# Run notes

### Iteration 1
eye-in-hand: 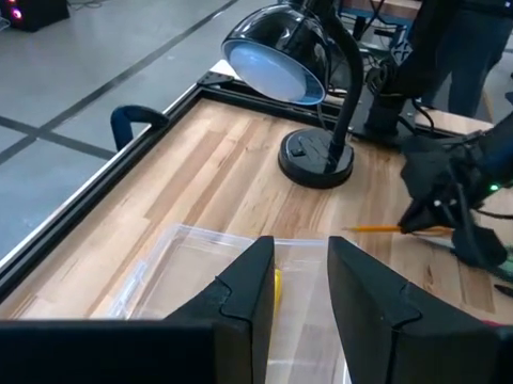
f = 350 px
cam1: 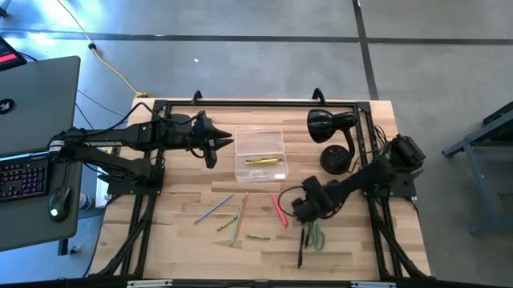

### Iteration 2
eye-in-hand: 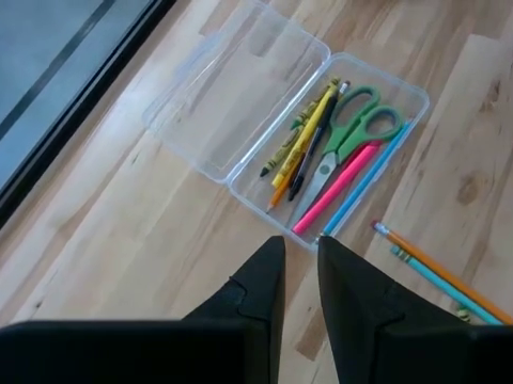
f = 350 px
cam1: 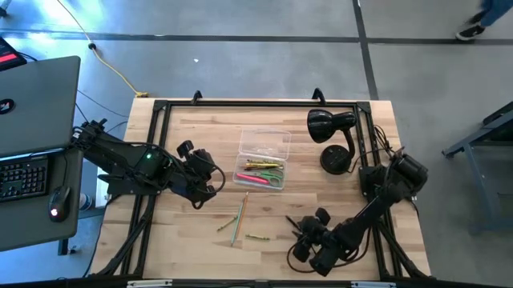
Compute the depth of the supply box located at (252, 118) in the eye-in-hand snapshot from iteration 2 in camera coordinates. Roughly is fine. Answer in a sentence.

The range from the camera to the supply box located at (252, 118) in the eye-in-hand snapshot from iteration 2 is 431 mm.

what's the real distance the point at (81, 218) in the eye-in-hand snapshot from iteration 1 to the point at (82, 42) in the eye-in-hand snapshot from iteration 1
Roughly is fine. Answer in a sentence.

The actual distance between the point at (81, 218) in the eye-in-hand snapshot from iteration 1 and the point at (82, 42) in the eye-in-hand snapshot from iteration 1 is close to 3014 mm.

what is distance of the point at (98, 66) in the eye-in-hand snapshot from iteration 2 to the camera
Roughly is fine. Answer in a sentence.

The distance between the lens and the point at (98, 66) in the eye-in-hand snapshot from iteration 2 is 491 mm.

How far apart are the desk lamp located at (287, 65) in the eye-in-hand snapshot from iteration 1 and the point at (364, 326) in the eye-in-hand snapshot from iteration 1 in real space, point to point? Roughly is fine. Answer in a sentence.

The desk lamp located at (287, 65) in the eye-in-hand snapshot from iteration 1 and the point at (364, 326) in the eye-in-hand snapshot from iteration 1 sit about 323 mm from each other.

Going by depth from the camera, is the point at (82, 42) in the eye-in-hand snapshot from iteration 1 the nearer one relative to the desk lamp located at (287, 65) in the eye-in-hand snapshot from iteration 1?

No.

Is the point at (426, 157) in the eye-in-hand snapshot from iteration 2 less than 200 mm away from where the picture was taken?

No.

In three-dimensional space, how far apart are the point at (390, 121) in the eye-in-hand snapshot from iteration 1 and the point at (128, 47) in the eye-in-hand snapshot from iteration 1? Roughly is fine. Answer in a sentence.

As the crow flies, the point at (390, 121) in the eye-in-hand snapshot from iteration 1 to the point at (128, 47) in the eye-in-hand snapshot from iteration 1 is 2856 mm.

